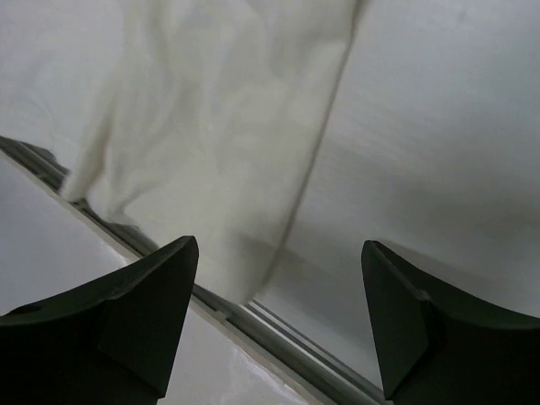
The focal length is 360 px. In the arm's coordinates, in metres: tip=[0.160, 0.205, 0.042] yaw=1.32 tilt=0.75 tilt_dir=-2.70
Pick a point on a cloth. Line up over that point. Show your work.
Cloth: pixel (200, 140)
Where the gripper would land: (311, 227)
Offset right in the picture ~ -0.066 m
Offset up in the picture ~ 0.037 m
Picture right, in the arm's axes = (cos(yaw), sin(yaw)) = (cos(1.32), sin(1.32)) = (0.248, 0.969)
Picture up, in the arm's axes = (-sin(yaw), cos(yaw)) = (-0.969, 0.248)
Move = offset right * picture right + offset up * picture up = -0.066 * (0.248, 0.969) + 0.037 * (-0.969, 0.248) = (-0.052, -0.055) m
Goal = tip + move = (0.160, 0.205) + (-0.052, -0.055) = (0.108, 0.150) m
Length of the move = sqrt((-0.052)**2 + (-0.055)**2) = 0.076 m
Lined up to begin with (within 0.02 m)? 0.076 >= 0.02, so no
